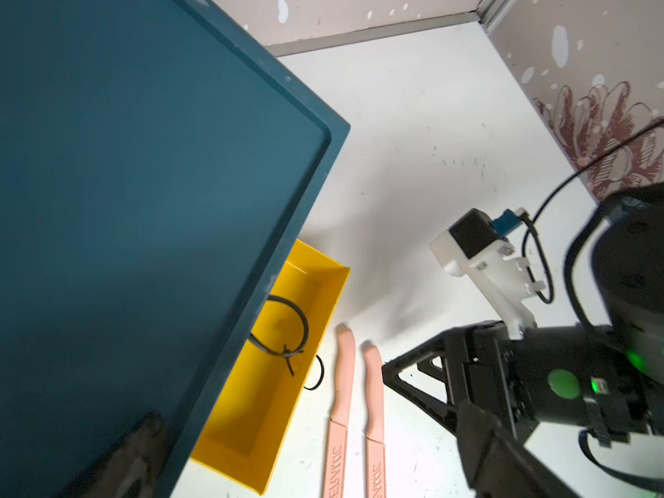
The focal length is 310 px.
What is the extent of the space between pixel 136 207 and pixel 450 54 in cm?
61.9

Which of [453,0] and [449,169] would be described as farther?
[453,0]

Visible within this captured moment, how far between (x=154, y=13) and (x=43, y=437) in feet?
0.46

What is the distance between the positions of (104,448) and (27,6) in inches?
5.41

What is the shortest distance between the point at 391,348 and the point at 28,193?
0.34 m

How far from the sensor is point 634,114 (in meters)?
0.55

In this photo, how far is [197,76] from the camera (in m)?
0.12

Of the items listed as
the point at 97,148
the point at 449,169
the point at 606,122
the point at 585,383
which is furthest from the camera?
the point at 606,122

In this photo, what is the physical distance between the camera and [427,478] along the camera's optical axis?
331mm

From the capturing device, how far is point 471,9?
0.65 meters

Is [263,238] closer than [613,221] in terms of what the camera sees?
Yes

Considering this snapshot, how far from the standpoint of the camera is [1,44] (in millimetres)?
93

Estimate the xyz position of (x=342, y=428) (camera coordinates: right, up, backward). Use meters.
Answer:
(0.009, -0.170, -0.314)

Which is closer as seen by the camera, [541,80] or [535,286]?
[535,286]

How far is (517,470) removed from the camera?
7.4 centimetres

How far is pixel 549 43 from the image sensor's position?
60.8 centimetres

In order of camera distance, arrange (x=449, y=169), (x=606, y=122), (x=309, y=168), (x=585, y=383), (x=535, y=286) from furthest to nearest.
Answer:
(x=606, y=122) → (x=449, y=169) → (x=535, y=286) → (x=585, y=383) → (x=309, y=168)

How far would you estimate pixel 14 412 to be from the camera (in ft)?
0.26

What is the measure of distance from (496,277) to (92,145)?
0.816 ft

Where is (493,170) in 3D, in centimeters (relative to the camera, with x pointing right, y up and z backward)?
(25.4, 11.7, -50.7)

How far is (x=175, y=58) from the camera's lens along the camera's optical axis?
0.12 metres

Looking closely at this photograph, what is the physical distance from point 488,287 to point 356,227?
185mm

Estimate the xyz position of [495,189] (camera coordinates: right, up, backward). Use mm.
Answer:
(250, 86, -495)
